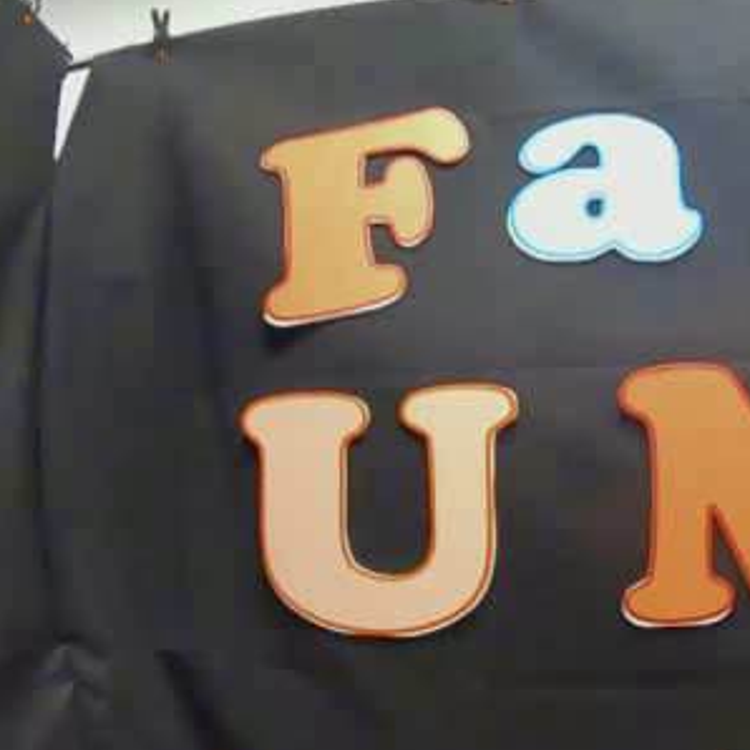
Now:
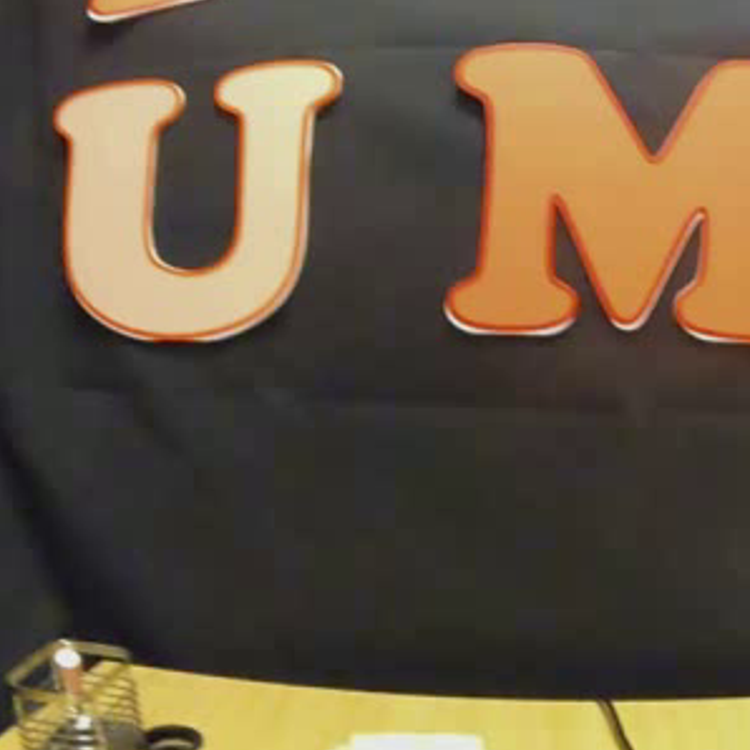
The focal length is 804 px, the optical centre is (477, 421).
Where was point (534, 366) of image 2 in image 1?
[697, 647]
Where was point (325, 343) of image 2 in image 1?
[513, 634]
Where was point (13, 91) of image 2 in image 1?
[185, 376]
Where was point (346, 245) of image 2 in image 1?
[530, 554]
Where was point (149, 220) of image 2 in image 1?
[345, 528]
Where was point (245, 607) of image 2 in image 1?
out of view
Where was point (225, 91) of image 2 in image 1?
[409, 410]
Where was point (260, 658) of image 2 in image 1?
out of view
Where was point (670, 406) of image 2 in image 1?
out of view
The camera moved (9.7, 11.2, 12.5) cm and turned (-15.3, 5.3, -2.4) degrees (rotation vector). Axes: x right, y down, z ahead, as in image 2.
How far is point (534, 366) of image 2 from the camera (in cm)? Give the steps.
Same point in image 1: (697, 647)
Lens distortion: too large to triangulate
Depth by eye ~ 72.5 cm
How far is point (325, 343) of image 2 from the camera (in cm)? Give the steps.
Same point in image 1: (513, 634)
Lens distortion: too large to triangulate
Depth by eye ~ 73.1 cm
